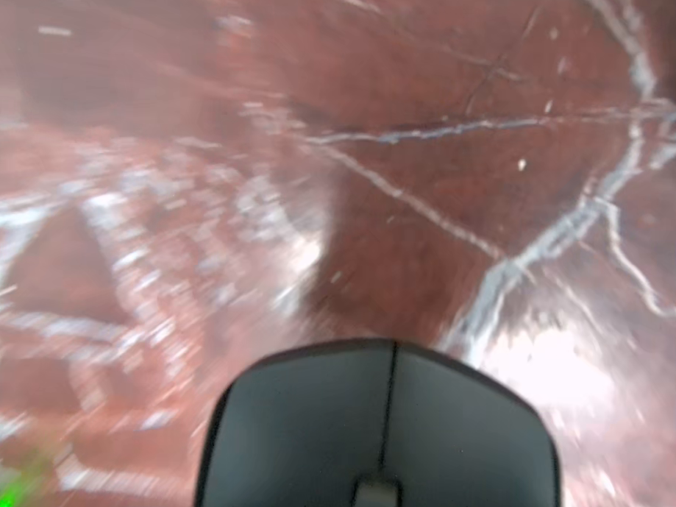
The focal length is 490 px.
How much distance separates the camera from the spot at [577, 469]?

The spot at [577, 469] lies at roughly 132 mm from the camera.

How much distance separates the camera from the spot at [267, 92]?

The spot at [267, 92] lies at roughly 115 mm from the camera.

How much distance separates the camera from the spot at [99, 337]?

The spot at [99, 337] lies at roughly 148 mm from the camera.

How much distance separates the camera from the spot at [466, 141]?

The spot at [466, 141] lies at roughly 110 mm from the camera.

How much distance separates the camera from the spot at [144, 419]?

The spot at [144, 419] lies at roughly 155 mm from the camera.

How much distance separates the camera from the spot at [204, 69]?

The spot at [204, 69] lies at roughly 117 mm from the camera.

